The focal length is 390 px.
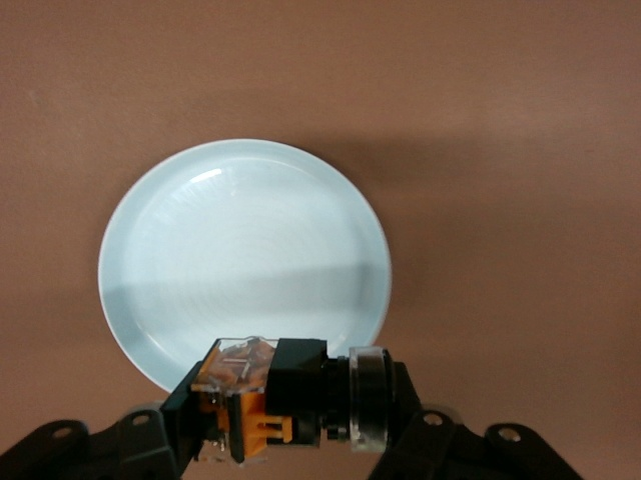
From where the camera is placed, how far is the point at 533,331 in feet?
1.000

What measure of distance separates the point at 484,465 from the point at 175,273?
0.694ft

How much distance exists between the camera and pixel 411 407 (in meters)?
0.120

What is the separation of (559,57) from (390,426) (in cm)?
26.7

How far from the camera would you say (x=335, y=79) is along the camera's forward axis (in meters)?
0.245

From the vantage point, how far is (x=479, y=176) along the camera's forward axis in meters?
0.271

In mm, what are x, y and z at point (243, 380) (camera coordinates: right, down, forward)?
(-25, 43, 123)

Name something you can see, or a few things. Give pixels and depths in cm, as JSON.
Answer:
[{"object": "orange switch", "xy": [284, 400], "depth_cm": 11.9}]

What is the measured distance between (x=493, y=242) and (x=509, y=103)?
97 mm

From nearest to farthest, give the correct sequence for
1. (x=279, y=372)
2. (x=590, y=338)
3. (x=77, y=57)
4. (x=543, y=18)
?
1. (x=279, y=372)
2. (x=77, y=57)
3. (x=543, y=18)
4. (x=590, y=338)

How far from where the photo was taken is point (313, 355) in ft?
0.438

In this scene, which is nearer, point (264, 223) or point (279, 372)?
point (279, 372)

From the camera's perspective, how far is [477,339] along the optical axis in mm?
301

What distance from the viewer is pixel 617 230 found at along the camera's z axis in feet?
0.961

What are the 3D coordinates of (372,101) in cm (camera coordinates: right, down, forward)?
(3.1, -9.3, 25.1)

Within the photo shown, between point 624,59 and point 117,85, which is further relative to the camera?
point 624,59

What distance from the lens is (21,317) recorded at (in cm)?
25.6

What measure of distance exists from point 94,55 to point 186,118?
0.061 meters
